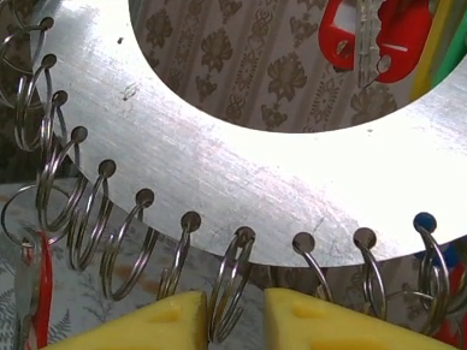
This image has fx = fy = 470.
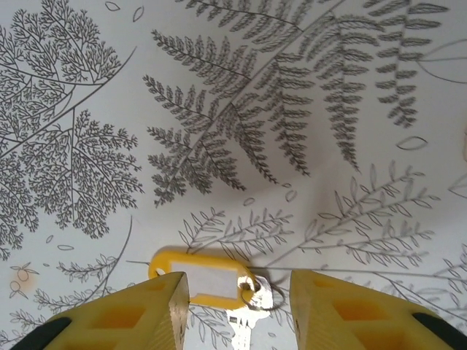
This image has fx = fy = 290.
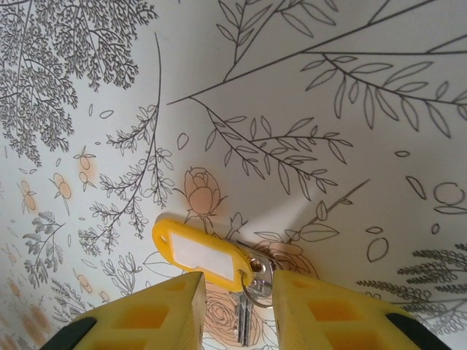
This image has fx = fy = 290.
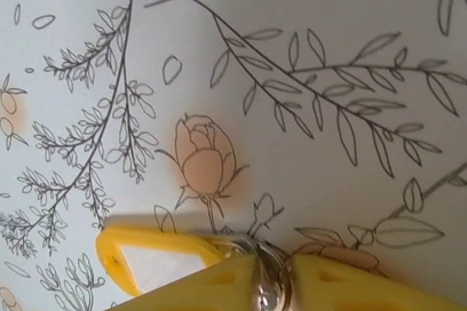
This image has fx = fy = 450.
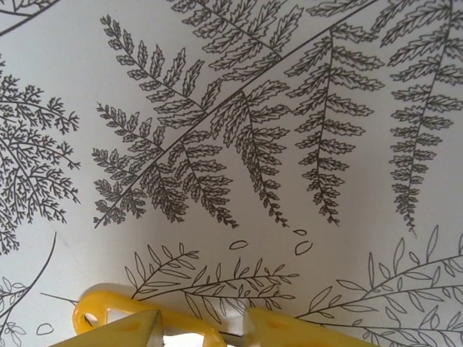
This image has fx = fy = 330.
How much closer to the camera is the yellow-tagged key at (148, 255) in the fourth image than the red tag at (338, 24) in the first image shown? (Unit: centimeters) 3.8 centimetres
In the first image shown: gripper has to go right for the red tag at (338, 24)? yes
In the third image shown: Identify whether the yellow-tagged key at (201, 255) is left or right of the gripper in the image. left
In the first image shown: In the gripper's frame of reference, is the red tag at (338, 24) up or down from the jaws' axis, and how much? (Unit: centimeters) up by 3.9 centimetres
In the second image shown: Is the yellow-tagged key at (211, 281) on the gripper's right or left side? left
